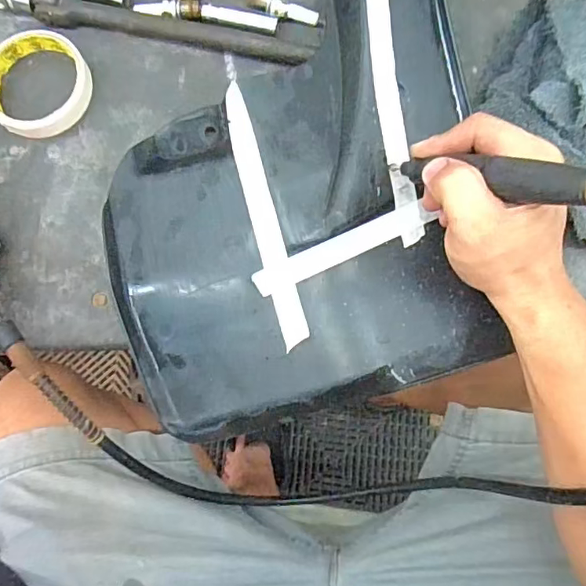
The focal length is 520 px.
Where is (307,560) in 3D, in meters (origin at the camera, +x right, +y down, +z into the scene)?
(0.011, 0.215, 0.426)

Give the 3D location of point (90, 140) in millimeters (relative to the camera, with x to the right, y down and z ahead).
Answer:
(-169, -128, 417)

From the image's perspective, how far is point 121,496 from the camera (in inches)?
16.89

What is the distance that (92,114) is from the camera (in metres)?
0.42

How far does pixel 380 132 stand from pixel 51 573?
427 mm

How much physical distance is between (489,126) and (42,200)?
0.34 metres

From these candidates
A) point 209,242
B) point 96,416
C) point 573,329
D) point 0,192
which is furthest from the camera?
point 96,416

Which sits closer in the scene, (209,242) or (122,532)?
(209,242)

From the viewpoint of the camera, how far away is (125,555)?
1.358 ft

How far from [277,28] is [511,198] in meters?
0.25

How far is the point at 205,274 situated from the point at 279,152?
10.6 centimetres

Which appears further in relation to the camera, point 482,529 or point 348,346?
point 482,529

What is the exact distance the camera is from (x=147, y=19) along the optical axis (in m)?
0.42

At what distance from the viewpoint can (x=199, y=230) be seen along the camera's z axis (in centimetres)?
37.3

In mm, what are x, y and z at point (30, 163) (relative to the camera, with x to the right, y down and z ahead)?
(-220, -108, 415)

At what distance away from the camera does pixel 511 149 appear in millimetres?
311

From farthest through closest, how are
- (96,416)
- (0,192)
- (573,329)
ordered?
(96,416) > (0,192) > (573,329)

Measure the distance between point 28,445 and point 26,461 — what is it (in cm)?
1.3

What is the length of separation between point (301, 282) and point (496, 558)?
10.26 inches

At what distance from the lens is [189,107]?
42.6 centimetres

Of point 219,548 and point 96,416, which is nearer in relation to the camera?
point 219,548

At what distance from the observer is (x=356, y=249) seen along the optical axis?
387 mm

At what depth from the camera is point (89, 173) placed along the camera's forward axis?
1.344 ft
